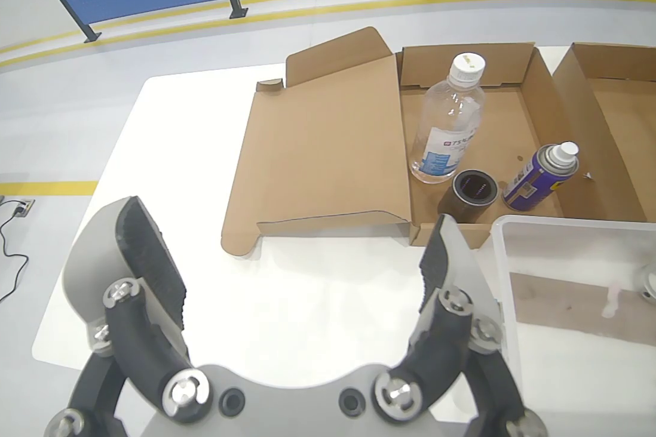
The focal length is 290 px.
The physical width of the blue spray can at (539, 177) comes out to 4.3 centimeters.
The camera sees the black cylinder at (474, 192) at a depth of 34.3 centimeters.
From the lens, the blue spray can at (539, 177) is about 31.4 centimeters away.
